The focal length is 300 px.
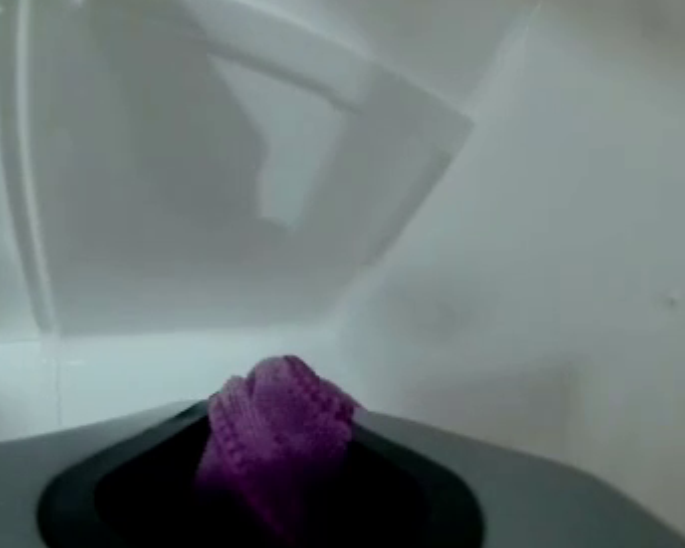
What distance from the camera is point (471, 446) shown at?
73mm

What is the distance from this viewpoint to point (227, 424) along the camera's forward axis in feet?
0.253

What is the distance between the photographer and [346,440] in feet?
0.252

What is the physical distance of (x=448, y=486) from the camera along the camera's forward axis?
2.25 inches

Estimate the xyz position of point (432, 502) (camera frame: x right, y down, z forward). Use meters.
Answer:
(0.020, 0.045, 0.053)

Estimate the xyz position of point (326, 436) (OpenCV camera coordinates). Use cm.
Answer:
(-0.3, 4.5, 8.0)

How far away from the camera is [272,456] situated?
73mm

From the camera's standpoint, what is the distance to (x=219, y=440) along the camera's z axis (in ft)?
0.241

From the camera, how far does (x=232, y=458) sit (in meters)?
0.070

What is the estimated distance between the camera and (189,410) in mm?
80

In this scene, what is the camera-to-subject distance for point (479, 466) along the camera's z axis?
0.064 meters

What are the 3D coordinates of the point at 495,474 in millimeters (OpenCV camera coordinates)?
(36, 45, 61)
